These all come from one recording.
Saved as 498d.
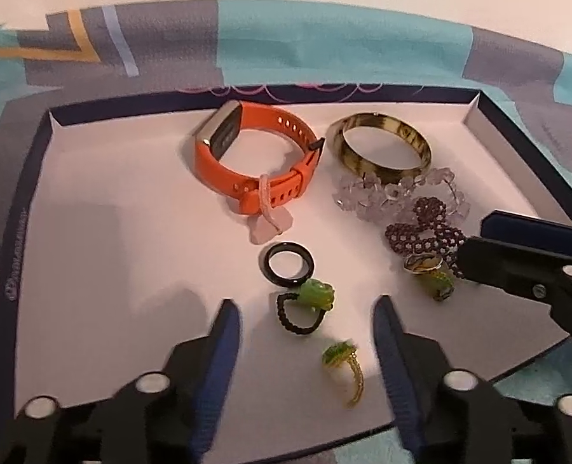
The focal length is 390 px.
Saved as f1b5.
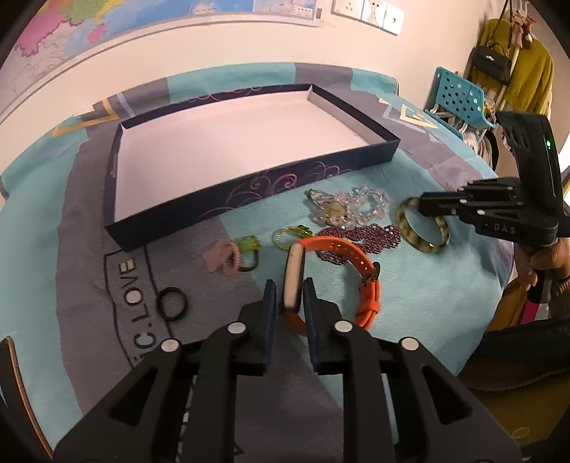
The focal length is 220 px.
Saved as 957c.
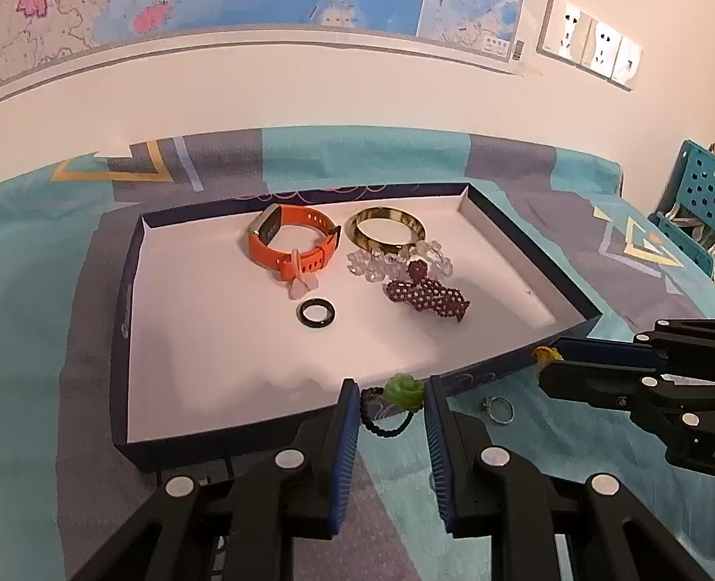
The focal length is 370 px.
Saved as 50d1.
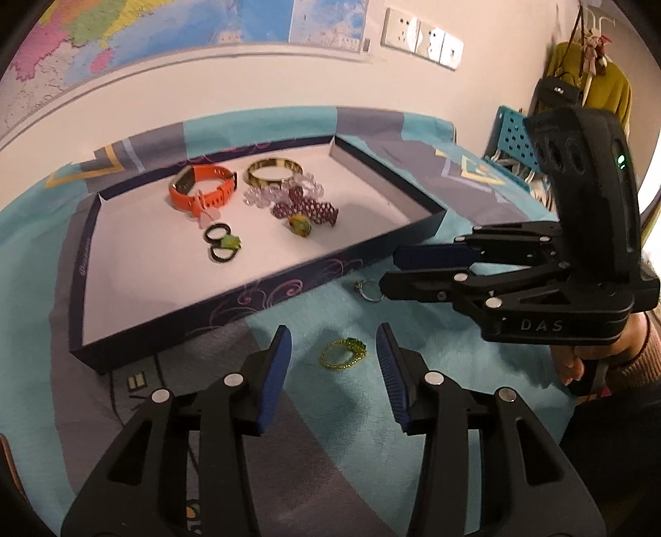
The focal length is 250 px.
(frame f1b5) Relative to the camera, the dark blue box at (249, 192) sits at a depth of 16.2 centimeters.
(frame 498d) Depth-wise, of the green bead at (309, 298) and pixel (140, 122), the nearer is the green bead at (309, 298).
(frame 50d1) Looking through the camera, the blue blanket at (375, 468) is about 9.7 centimeters away.
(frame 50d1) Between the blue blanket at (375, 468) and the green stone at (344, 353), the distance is 6.9 centimeters.
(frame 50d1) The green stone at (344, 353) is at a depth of 14.1 centimeters.
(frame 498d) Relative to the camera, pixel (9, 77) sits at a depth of 25.0 centimeters.
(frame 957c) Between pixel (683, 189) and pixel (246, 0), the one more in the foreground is pixel (246, 0).
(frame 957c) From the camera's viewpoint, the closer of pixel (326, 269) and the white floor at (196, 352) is the white floor at (196, 352).
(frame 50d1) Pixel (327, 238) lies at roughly 20.5 centimeters from the camera.
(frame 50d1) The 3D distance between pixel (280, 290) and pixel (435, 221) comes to 14.3 centimeters.
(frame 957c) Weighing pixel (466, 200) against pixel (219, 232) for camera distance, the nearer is pixel (219, 232).
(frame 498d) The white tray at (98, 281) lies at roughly 15.4 centimeters from the camera.
